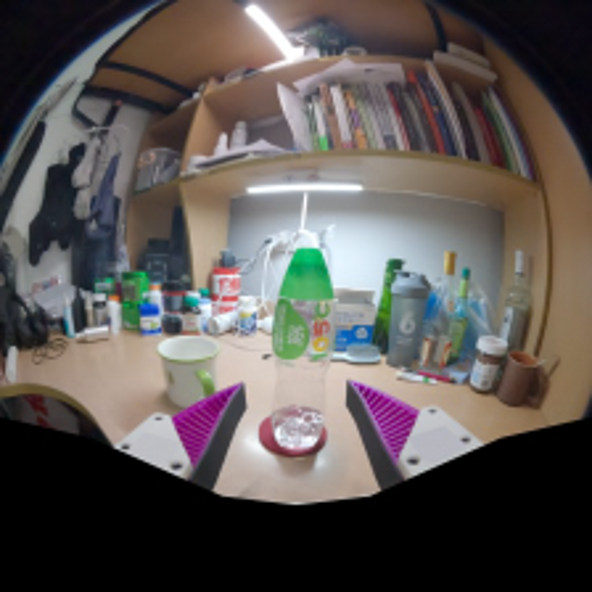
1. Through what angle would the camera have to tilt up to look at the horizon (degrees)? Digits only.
9
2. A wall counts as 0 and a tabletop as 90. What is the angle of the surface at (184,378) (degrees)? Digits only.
6
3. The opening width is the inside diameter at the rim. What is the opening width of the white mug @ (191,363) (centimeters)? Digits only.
9
